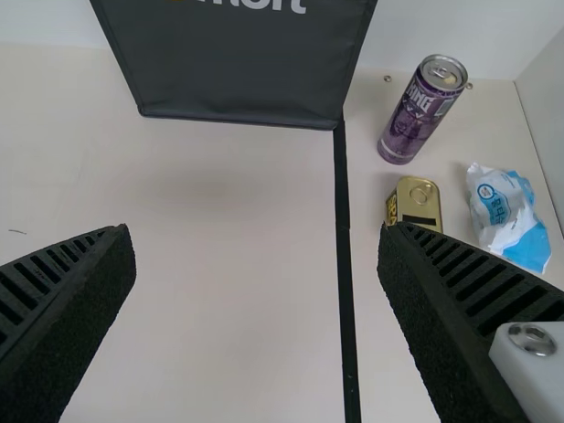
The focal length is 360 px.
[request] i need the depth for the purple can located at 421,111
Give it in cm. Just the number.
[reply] 41.8
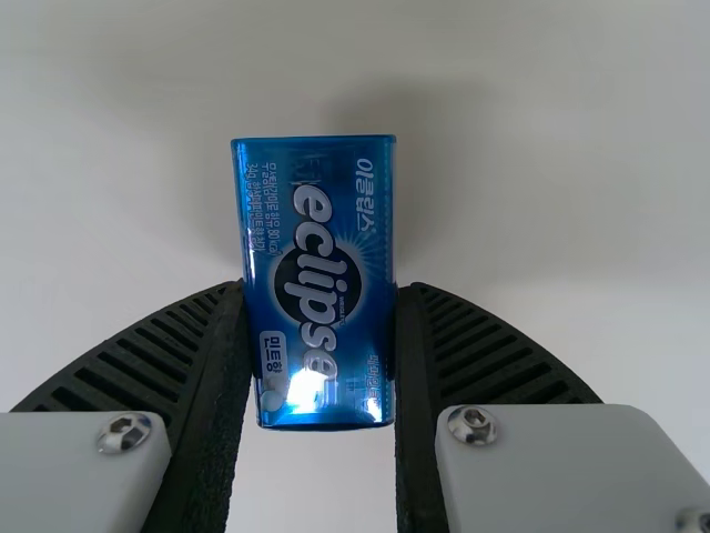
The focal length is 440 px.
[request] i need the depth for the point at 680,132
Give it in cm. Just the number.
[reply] 13.9
